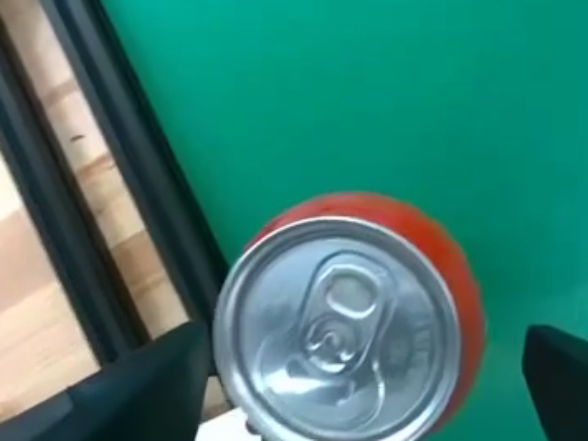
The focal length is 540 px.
Tell me how far into the scene the orange Fanta can at (352, 347) sits, measured from the camera. Roughly is fine. Tell me briefly.
Answer: 11 cm, roughly.
